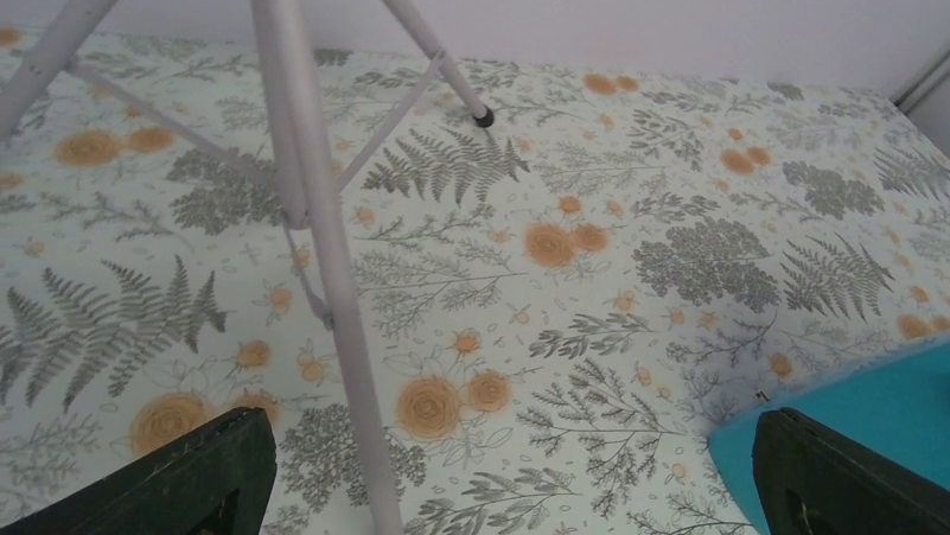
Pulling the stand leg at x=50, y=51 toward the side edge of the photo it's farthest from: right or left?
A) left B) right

B

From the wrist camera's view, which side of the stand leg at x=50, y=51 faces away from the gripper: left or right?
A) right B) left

B

